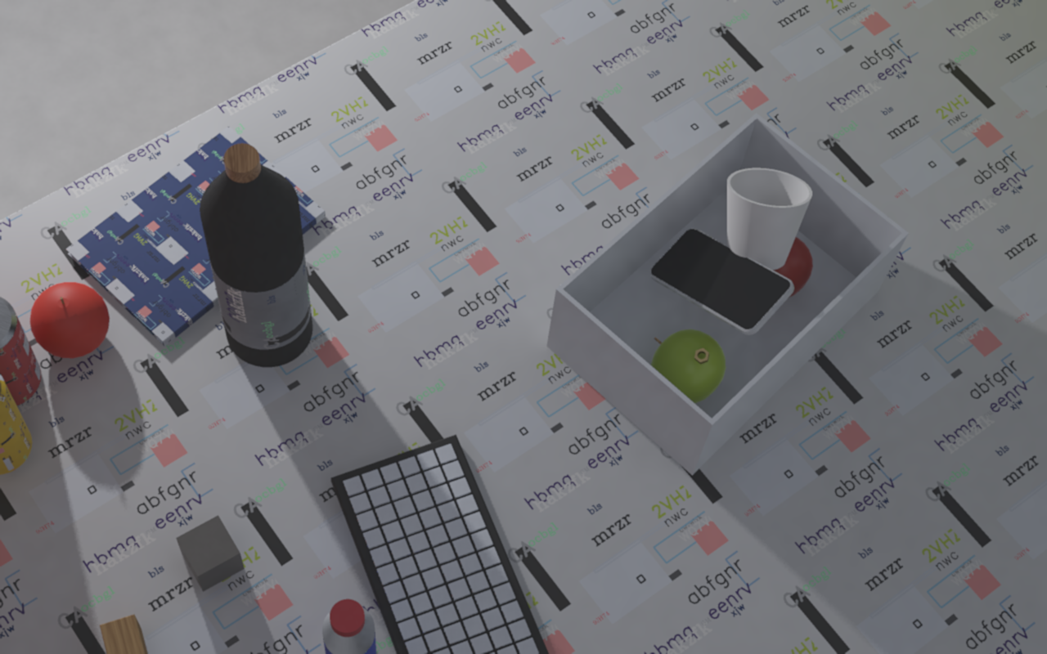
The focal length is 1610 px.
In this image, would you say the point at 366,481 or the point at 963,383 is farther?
the point at 963,383

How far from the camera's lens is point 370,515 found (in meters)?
1.535

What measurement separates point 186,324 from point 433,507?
1.050 feet

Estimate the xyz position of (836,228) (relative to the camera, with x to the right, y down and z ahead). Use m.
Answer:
(0.326, -0.103, 1.678)

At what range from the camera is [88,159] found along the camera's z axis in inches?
105.64

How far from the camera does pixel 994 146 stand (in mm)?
1805

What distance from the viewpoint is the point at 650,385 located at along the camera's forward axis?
60.23 inches

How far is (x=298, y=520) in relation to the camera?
5.071ft

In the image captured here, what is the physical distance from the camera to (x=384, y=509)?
60.56 inches

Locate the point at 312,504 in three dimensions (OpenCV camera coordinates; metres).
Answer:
(-0.203, 0.172, 1.554)

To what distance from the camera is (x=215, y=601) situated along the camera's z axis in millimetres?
1503

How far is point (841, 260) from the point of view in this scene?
1709 mm

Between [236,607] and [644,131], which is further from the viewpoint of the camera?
[644,131]

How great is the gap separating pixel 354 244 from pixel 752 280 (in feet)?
1.381

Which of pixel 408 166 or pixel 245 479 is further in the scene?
pixel 408 166

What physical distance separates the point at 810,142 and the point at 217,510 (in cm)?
76.3

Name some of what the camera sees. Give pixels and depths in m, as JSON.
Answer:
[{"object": "block", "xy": [210, 553], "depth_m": 1.480}, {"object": "phone", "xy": [721, 281], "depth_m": 1.586}]

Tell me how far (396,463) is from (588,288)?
0.850 feet
